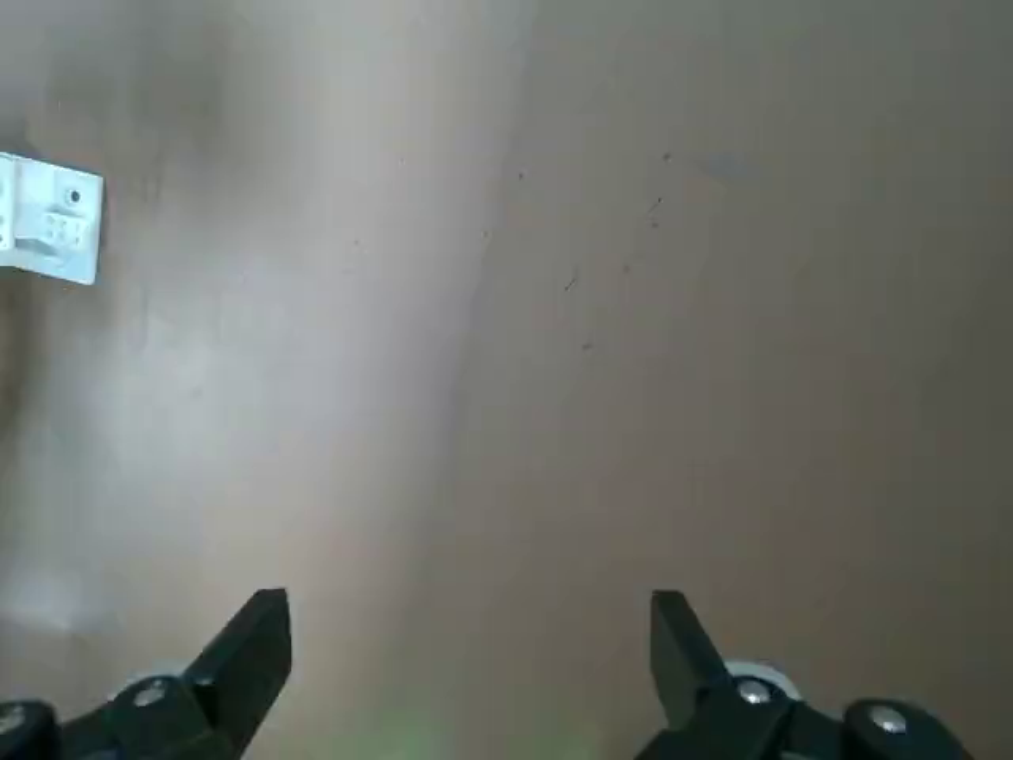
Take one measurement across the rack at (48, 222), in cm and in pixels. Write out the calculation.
True size ≈ 10.1 cm
Edges: (45, 275), (53, 163)
Apparent size = √((53 - 45)² + (275 - 163)²) = 112 px
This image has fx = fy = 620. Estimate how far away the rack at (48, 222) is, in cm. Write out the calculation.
Depth = focal length × true size / apparent size = 620 × 10.1 / 112 = 55.9 cm
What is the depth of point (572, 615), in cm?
60.2
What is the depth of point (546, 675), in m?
0.62
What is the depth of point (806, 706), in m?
0.10
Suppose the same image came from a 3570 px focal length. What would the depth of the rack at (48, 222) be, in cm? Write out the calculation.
Depth = focal length × true size / apparent size = 3570 × 10.1 / 112 = 321.9 cm
